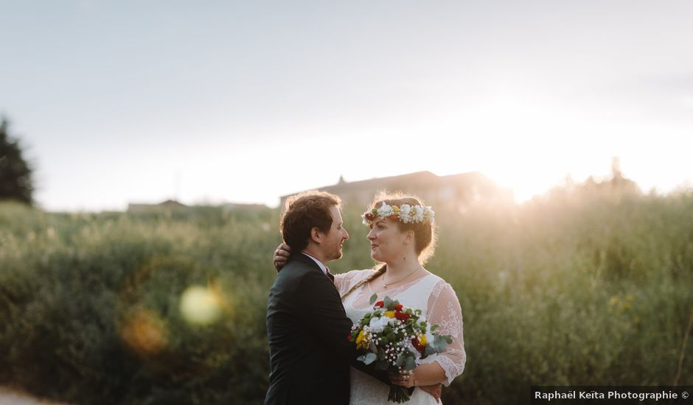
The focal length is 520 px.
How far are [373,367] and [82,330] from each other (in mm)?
7920

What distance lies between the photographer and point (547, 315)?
22.5 ft

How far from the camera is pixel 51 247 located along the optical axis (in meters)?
11.4

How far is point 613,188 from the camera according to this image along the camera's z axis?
13.4 m

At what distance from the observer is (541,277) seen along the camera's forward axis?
27.1 ft

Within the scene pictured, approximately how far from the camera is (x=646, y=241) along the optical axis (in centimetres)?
1001

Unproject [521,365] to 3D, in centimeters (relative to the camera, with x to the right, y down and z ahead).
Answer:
(210, 196, 623)

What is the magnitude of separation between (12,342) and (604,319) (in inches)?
402

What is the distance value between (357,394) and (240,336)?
15.4ft

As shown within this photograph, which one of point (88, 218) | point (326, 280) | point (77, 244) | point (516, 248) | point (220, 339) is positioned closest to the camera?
point (326, 280)

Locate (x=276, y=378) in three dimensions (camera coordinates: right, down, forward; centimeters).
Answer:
(-41, 103, 306)

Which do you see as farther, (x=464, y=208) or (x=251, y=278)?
(x=464, y=208)

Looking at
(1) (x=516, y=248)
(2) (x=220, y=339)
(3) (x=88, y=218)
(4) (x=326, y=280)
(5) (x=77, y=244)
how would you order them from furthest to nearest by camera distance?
(3) (x=88, y=218), (5) (x=77, y=244), (1) (x=516, y=248), (2) (x=220, y=339), (4) (x=326, y=280)

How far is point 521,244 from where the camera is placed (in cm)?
995

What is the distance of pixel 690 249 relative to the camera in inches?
365

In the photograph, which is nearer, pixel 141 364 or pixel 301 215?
pixel 301 215

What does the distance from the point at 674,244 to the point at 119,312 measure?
10.1m

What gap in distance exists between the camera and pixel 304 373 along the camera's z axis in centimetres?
298

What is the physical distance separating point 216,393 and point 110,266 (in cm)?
430

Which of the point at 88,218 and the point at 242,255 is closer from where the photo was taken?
the point at 242,255

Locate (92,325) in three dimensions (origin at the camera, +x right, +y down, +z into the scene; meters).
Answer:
(-4.30, 2.09, 8.80)

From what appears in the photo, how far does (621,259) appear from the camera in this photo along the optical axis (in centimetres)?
993

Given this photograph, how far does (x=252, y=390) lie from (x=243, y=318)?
3.55 ft
